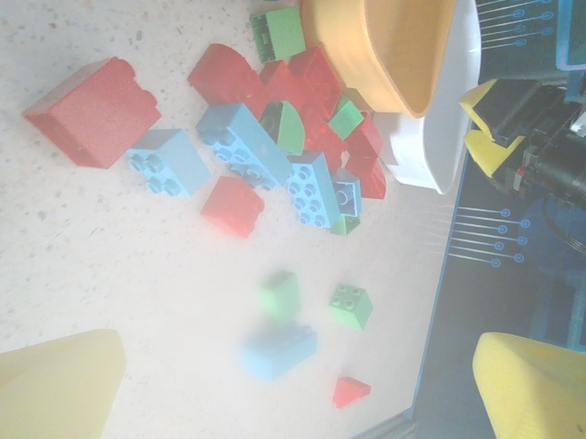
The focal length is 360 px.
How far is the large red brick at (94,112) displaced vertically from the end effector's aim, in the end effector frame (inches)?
up 1.8

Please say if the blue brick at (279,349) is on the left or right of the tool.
left

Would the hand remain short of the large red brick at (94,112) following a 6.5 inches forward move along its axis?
no

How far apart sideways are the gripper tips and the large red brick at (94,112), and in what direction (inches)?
left 3.4

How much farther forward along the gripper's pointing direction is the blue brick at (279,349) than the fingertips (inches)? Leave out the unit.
5.3

